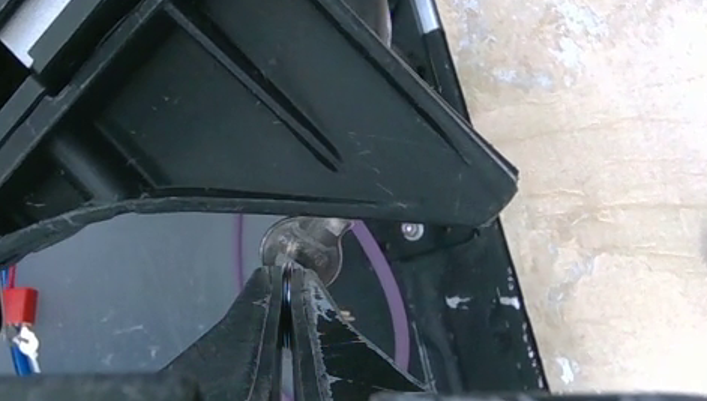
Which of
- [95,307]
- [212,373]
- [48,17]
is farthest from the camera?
[95,307]

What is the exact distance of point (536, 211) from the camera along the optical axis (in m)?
0.367

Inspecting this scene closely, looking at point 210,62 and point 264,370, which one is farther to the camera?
point 210,62

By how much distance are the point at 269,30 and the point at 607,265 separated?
0.272m

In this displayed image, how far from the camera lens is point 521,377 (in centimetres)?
35.8

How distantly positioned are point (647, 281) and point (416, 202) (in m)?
0.245

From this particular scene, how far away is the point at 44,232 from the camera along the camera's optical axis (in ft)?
0.427

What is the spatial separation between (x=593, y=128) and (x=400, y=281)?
137 mm

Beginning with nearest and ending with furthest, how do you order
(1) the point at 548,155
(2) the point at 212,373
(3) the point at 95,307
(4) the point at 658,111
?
(2) the point at 212,373 → (4) the point at 658,111 → (1) the point at 548,155 → (3) the point at 95,307

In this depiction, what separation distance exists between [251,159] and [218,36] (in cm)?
2.6

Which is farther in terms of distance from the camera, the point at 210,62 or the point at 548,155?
the point at 548,155

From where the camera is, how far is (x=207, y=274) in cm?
46.4

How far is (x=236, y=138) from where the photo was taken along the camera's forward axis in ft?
0.437

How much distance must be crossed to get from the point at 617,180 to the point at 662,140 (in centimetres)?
2.9

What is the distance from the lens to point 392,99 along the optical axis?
131 mm

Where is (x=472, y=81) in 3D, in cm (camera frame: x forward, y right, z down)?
(39.4, 7.0, -7.1)

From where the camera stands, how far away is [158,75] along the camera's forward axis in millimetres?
129

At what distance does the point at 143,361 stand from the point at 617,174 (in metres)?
0.349

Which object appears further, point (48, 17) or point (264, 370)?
point (48, 17)

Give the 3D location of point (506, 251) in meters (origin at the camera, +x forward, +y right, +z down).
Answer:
(0.372, 0.084, 0.028)

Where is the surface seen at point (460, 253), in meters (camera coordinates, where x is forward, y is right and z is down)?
(0.381, 0.060, 0.030)

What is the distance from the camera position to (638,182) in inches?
13.57

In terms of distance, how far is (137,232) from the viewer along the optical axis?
0.503 meters
